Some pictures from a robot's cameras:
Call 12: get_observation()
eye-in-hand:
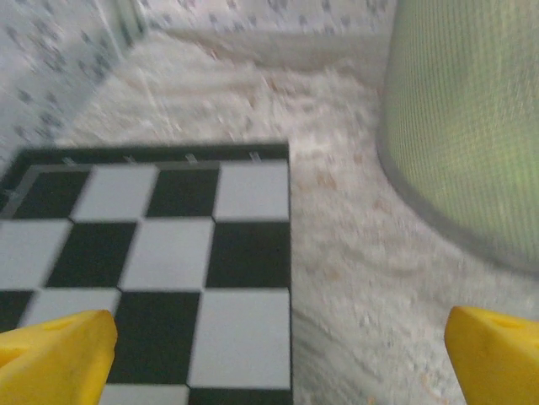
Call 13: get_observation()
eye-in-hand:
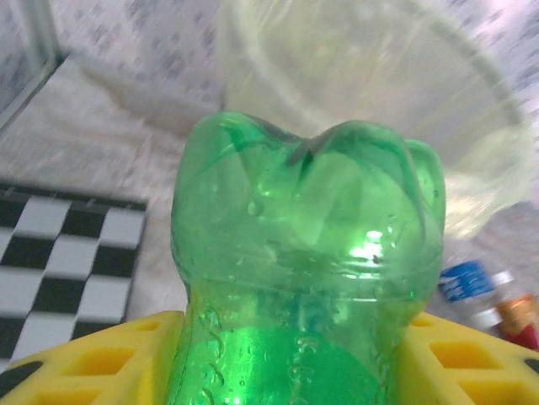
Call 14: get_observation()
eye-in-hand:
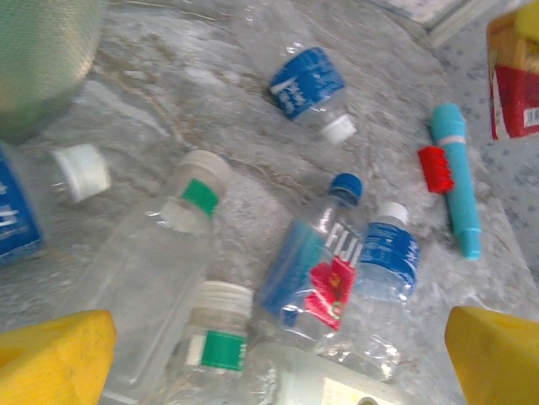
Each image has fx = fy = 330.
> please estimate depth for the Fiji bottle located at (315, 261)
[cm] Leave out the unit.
24.0
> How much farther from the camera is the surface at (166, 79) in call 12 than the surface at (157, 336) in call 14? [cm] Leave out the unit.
17.2
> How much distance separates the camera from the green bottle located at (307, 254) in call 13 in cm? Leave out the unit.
6.5
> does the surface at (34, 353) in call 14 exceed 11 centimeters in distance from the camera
No.
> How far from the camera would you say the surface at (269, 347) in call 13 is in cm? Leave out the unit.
6.2
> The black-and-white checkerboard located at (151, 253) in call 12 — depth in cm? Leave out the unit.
16.5
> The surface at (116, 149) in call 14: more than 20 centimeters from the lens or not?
Yes.
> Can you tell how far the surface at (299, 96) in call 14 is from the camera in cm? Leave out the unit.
31.1
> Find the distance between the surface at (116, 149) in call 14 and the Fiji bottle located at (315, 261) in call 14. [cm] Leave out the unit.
16.7
